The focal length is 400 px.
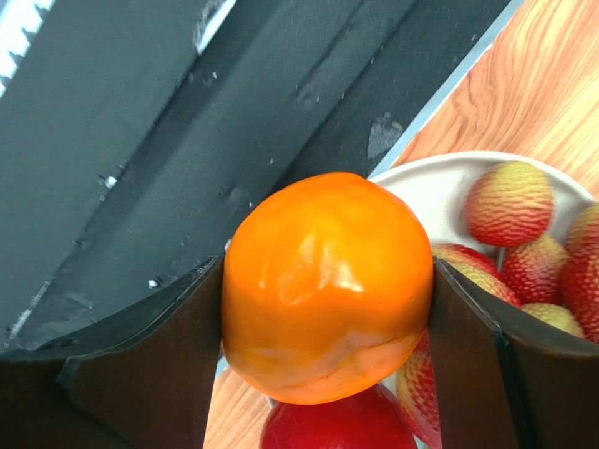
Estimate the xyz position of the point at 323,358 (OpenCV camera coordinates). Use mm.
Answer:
(7, 36, 107)

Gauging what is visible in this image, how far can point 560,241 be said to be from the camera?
0.205m

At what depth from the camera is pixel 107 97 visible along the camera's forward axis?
6.92 inches

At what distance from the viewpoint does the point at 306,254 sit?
106 mm

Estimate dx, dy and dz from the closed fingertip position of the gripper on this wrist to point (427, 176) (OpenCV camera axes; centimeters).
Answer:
(5.3, -4.0, 4.1)

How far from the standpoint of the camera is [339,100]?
0.187 meters

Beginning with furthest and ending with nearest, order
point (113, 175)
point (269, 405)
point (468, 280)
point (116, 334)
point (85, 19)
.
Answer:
1. point (269, 405)
2. point (113, 175)
3. point (85, 19)
4. point (468, 280)
5. point (116, 334)

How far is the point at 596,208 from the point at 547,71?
0.229 feet

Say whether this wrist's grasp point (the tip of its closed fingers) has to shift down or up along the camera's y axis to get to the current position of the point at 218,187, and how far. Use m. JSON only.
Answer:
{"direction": "up", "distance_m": 0.034}

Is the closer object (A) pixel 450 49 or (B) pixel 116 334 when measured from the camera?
(B) pixel 116 334

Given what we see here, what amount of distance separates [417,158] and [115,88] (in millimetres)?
141

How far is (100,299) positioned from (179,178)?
0.250 ft

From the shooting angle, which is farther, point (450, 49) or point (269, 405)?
point (269, 405)

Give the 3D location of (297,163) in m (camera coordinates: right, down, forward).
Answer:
(-0.001, -0.030, 0.196)

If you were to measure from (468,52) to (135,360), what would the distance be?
190 millimetres

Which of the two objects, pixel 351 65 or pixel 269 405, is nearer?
pixel 351 65

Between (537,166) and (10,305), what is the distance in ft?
0.882

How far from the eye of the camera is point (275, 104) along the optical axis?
18.4 centimetres

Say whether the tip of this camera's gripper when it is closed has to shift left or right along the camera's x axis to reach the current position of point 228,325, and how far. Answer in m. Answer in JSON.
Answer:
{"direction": "left", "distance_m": 0.026}

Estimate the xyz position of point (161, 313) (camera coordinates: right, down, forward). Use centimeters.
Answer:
(-2.9, 1.9, 8.6)

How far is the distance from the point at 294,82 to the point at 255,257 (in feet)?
0.333

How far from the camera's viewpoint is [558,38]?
0.594 feet

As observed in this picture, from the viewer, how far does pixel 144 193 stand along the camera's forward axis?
192mm

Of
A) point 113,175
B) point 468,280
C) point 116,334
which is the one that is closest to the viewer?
point 116,334

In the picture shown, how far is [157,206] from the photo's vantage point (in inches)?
7.67

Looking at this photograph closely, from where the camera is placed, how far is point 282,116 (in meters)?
0.186

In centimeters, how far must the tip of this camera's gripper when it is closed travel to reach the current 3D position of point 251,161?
7.0
